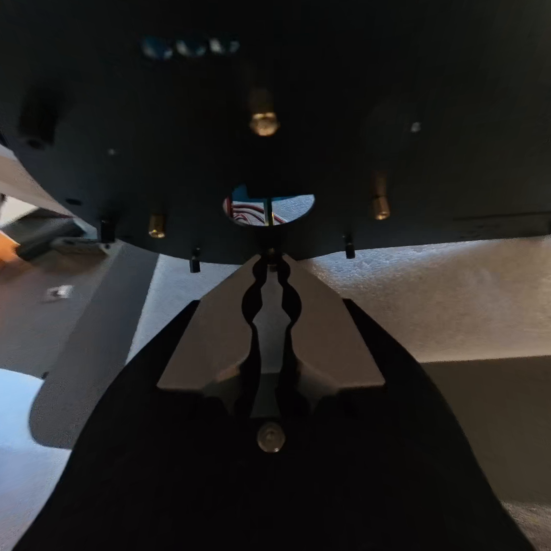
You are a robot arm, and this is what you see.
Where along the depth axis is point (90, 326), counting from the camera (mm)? 166 millimeters
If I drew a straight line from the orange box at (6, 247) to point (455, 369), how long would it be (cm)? 110.3 centimeters
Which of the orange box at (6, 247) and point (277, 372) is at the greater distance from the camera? the orange box at (6, 247)
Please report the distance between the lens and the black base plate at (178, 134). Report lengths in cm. 6.4 centimeters
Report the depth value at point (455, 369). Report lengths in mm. 127 millimeters
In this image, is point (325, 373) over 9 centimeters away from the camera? no
